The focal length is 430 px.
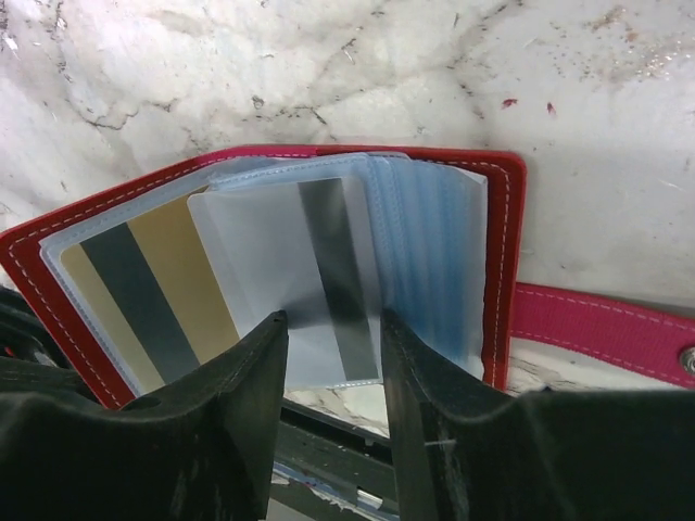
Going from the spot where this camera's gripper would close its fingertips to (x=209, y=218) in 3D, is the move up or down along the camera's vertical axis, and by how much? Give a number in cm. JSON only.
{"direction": "up", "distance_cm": 3.3}

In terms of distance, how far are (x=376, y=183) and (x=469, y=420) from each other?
0.08m

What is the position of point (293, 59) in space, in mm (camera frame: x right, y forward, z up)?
(-15, 114, 55)

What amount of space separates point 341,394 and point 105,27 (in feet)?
0.57

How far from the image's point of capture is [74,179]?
0.647 feet

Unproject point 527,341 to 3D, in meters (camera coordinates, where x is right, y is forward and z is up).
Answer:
(0.057, 0.137, -0.025)

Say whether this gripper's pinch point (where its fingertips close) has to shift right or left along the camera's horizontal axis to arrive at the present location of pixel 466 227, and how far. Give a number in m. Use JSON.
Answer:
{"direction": "right", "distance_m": 0.036}

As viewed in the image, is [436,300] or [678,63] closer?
[678,63]

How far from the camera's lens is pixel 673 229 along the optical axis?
0.322 ft

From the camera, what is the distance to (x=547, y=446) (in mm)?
31

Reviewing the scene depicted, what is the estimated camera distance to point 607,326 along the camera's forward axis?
0.391 ft

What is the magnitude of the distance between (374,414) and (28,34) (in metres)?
0.21

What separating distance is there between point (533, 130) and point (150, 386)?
0.14m

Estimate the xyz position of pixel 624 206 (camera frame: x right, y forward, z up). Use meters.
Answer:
(0.065, 0.100, 0.013)

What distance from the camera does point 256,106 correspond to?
0.423ft

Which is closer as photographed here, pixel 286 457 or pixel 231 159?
pixel 231 159

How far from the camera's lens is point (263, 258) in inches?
5.45

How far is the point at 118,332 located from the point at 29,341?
1.048ft

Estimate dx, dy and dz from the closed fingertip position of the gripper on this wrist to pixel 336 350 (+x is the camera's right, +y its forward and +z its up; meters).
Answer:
(0.000, 0.008, -0.012)

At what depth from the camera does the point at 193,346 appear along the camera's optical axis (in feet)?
0.47

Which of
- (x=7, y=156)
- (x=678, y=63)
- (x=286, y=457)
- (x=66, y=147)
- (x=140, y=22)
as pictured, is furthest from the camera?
(x=286, y=457)

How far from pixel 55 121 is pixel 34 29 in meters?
0.04

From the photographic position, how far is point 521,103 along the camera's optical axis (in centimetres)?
9.7

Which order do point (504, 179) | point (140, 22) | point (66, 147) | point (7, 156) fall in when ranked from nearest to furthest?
point (504, 179) < point (140, 22) < point (66, 147) < point (7, 156)

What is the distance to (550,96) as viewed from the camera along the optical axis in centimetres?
9.3

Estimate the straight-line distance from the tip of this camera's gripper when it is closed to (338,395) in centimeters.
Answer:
7.5

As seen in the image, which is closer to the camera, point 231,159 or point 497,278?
point 497,278
